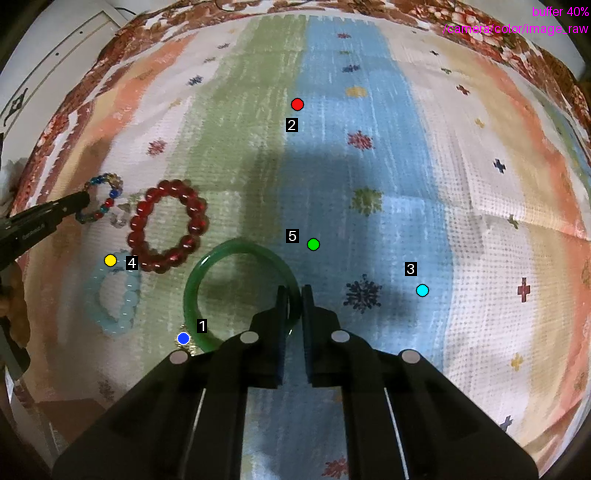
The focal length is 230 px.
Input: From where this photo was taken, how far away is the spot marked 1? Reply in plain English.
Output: Relative to the camera, the spot marked 1 sits at a depth of 12.4 cm.
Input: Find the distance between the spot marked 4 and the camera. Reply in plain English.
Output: The z-distance from the camera to the spot marked 4 is 14.5 cm.
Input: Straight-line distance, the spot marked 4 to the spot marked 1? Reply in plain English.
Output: The Euclidean distance from the spot marked 4 to the spot marked 1 measures 9.9 cm.
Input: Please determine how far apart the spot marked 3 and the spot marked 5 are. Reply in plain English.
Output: In the real scene, the spot marked 3 and the spot marked 5 are separated by 7.4 cm, point to point.
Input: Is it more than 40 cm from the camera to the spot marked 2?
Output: no
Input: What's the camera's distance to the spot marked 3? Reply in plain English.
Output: From where the picture was taken, the spot marked 3 is about 12.1 cm away.
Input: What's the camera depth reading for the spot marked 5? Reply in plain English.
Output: The distance from the camera to the spot marked 5 is 13.7 cm.
